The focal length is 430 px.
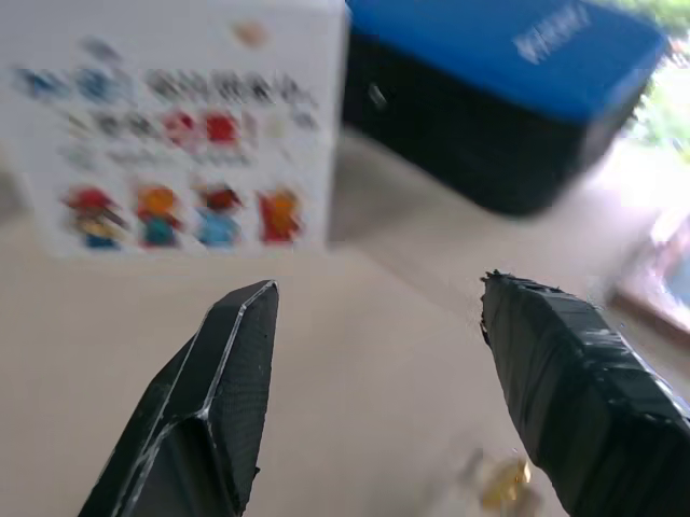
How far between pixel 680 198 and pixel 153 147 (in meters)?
0.419

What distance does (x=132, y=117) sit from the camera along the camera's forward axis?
20.7 cm

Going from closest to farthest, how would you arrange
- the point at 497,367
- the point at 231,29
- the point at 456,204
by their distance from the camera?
the point at 497,367 < the point at 231,29 < the point at 456,204

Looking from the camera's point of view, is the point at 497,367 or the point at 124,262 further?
the point at 124,262

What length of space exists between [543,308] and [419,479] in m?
0.133

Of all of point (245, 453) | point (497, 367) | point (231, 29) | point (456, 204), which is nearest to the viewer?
point (245, 453)

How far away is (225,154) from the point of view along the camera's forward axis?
22.3 cm

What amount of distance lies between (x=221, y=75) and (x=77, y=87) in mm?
67

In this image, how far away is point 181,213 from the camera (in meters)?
0.239

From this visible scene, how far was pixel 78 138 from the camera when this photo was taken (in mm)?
210

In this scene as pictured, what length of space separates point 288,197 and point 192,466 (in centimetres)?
19.2

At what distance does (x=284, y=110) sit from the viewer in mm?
214

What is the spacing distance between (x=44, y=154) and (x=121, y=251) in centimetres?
6.3

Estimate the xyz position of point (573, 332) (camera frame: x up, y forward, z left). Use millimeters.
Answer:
(-12, 68, -38)

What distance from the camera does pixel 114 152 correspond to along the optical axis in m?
0.216

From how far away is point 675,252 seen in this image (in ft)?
1.026

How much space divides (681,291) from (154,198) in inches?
13.19

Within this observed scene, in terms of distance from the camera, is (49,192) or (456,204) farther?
(456,204)

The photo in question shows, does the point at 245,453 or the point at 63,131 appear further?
the point at 63,131

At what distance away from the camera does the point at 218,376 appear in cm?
6.5

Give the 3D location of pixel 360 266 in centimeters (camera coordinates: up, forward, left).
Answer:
(-0.4, 28.3, -1.5)

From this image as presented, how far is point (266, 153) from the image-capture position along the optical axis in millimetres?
226

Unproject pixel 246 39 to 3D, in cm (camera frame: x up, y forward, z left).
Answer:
(10.2, 19.5, 4.2)
